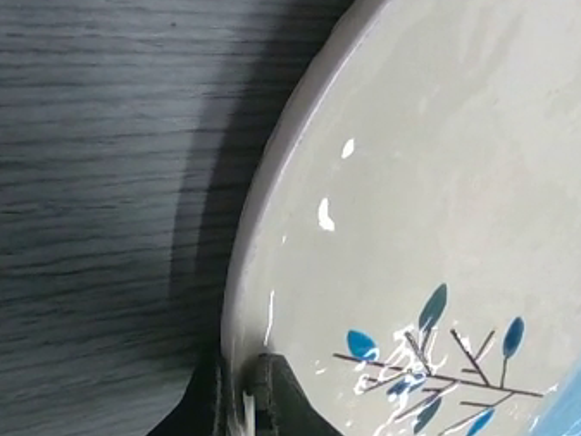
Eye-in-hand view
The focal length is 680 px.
The depth at the spot at 550,343 is 21.5 cm.
The straight-line distance between the spot at 114,343 and the spot at 550,404 is 16.5 cm.
Measured from the camera, the farther of the spot at 550,404 and the spot at 114,343 is the spot at 550,404.
From the look of it, the spot at 126,255 is 12.7 cm from the camera.
Depth-wise, of the spot at 283,342 and the spot at 392,364, the nearer is the spot at 283,342.
The spot at 288,352 appears at a camera distance of 15.3 cm.
The 3D distance between the spot at 126,255 and the spot at 283,342 comes to 4.4 cm.
